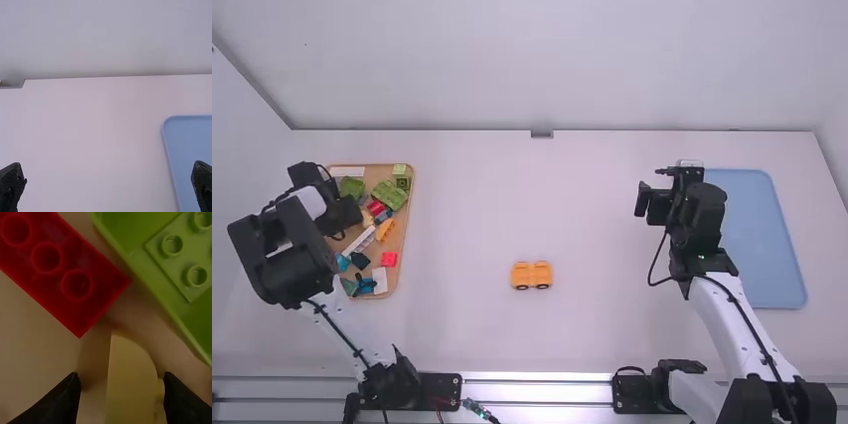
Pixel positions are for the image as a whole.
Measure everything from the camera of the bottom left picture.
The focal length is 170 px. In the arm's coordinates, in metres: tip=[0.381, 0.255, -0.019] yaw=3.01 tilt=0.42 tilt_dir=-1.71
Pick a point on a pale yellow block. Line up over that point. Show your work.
Pale yellow block: at (133, 384)
Where the gripper would land: (119, 382)
Gap right in the image ≈ 0.006 m
Gap up in the image ≈ 0.006 m
Image right, in the arm's axes = (cos(yaw), sin(yaw)) = (cos(3.01), sin(3.01)) = (-0.991, 0.131)
Image up, in the arm's axes = (-sin(yaw), cos(yaw)) = (-0.131, -0.991)
Move = gap right * image right + gap up * image up = 0.006 * (-0.991, 0.131) + 0.006 * (-0.131, -0.991) = (-0.007, -0.005) m
Target = tip + move = (0.381, 0.255) + (-0.007, -0.005) = (0.374, 0.250) m
Distance to move = sqrt((-0.007)^2 + (-0.005)^2) = 0.009 m
Lined up before the move (within 0.02 m)? 0.009 < 0.02, so yes
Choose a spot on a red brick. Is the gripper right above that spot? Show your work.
Red brick: at (62, 269)
Where the gripper would land: (119, 382)
Gap right in the image ≈ -0.025 m
Gap up in the image ≈ 0.057 m
Image right, in the arm's axes = (cos(yaw), sin(yaw)) = (cos(3.01), sin(3.01)) = (-0.991, 0.131)
Image up, in the arm's axes = (-sin(yaw), cos(yaw)) = (-0.131, -0.991)
Move = gap right * image right + gap up * image up = -0.025 * (-0.991, 0.131) + 0.057 * (-0.131, -0.991) = (0.017, -0.060) m
Target = tip + move = (0.381, 0.255) + (0.017, -0.060) = (0.398, 0.195) m
Distance to move = sqrt(0.017^2 + (-0.060)^2) = 0.062 m
Lined up (within 0.02 m)? 0.062 >= 0.02, so no
